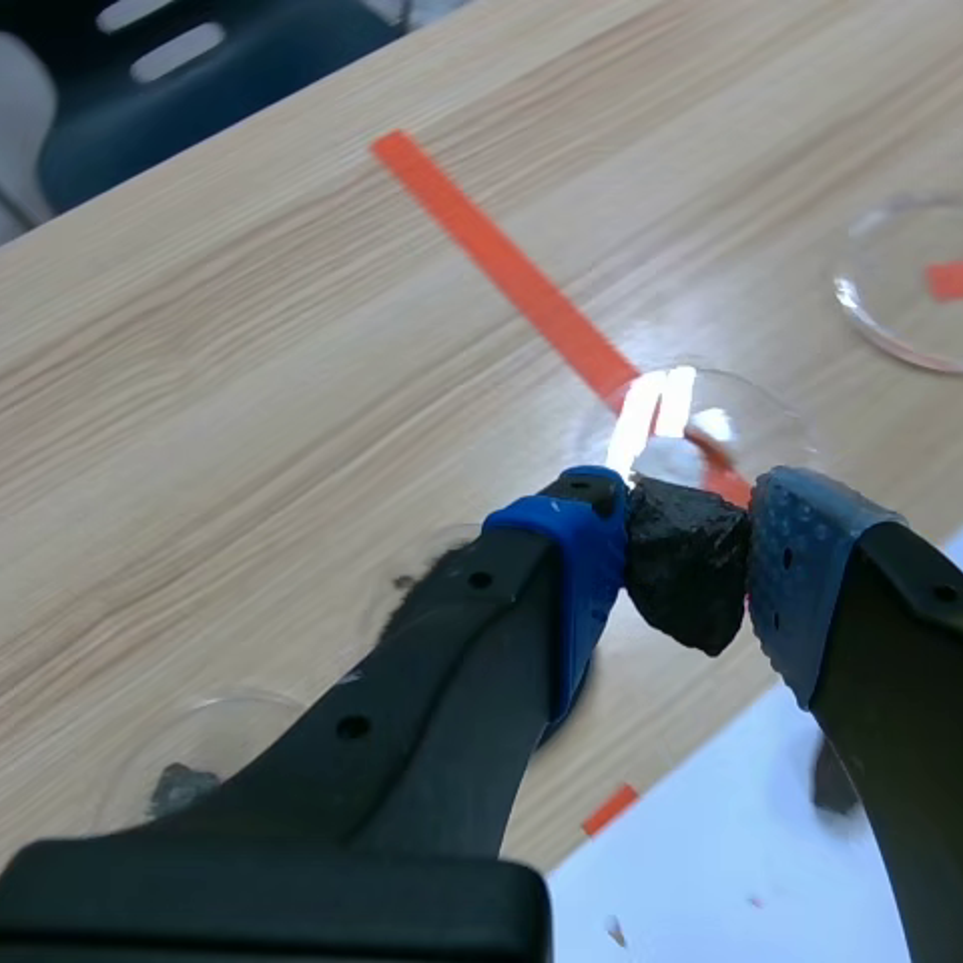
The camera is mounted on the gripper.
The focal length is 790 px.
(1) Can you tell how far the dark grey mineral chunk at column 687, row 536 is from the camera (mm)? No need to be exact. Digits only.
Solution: 137
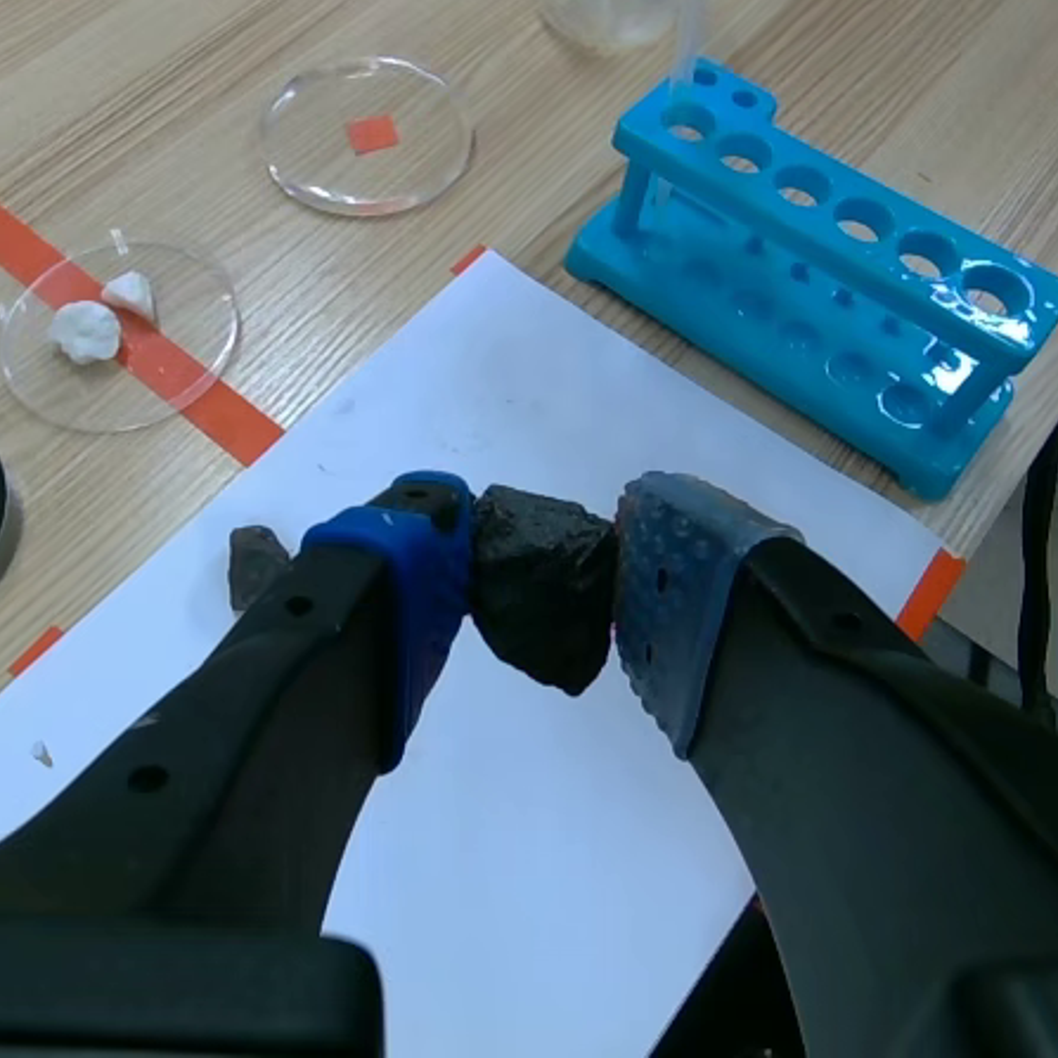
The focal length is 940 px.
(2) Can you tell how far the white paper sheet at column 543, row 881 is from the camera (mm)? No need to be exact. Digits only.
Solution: 268
